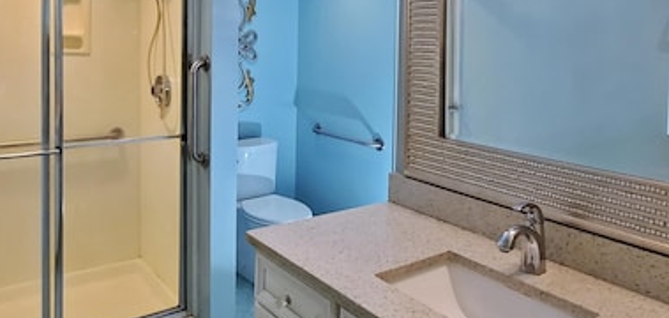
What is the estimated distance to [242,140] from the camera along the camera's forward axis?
145 inches

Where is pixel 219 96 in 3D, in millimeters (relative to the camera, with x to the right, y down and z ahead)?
(-507, -278, 2612)

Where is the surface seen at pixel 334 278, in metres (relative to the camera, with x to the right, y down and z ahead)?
(0.00, 0.27, 1.35)

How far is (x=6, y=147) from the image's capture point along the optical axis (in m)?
2.83

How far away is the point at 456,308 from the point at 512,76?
65cm

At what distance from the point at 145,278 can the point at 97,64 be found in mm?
1163

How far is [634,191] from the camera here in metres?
1.31

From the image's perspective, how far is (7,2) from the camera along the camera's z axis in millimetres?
2719

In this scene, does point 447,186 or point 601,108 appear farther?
point 447,186

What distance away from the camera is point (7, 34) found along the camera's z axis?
277 cm

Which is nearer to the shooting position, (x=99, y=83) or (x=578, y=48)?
(x=578, y=48)

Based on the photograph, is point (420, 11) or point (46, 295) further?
point (46, 295)

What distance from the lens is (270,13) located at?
378cm

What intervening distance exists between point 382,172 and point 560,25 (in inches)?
77.5

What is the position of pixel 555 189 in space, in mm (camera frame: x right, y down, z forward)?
(548, 76, 1477)

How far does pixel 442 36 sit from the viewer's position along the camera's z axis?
1.77 metres

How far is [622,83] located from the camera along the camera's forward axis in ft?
4.53

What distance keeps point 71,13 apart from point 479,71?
2.00 m

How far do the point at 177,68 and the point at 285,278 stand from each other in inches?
61.6

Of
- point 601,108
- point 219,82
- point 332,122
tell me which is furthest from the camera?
point 332,122

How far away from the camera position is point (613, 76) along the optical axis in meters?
1.40

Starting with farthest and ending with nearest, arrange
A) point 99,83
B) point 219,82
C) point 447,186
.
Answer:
1. point 99,83
2. point 219,82
3. point 447,186

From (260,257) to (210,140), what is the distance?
1.08 meters
